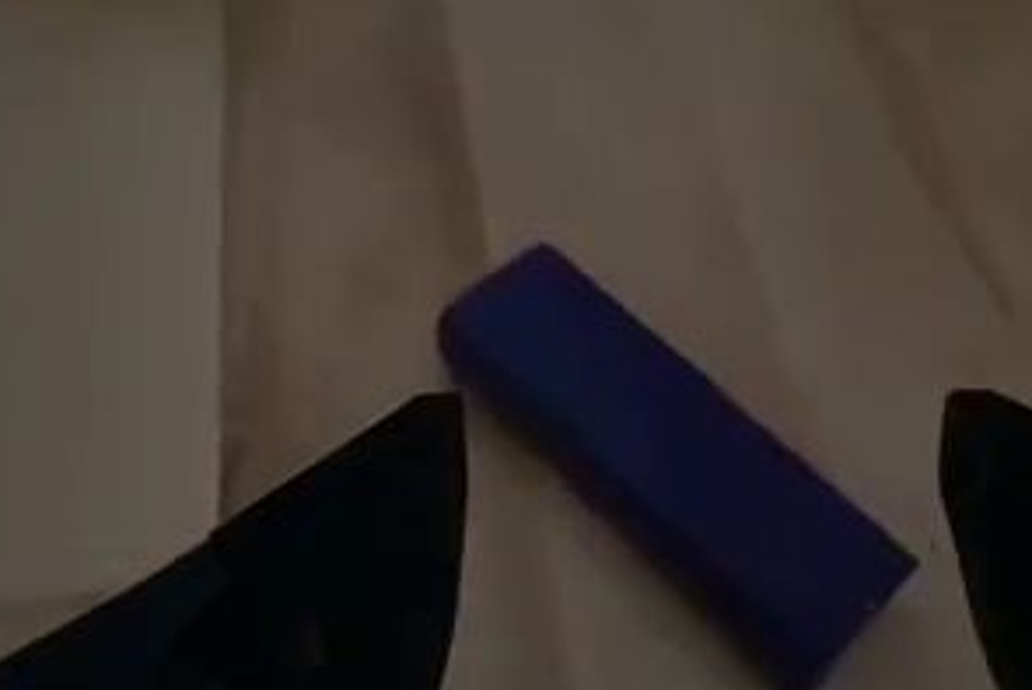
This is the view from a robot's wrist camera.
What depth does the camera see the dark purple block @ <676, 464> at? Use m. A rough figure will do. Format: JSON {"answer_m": 0.17}
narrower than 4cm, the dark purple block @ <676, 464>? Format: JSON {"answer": true}
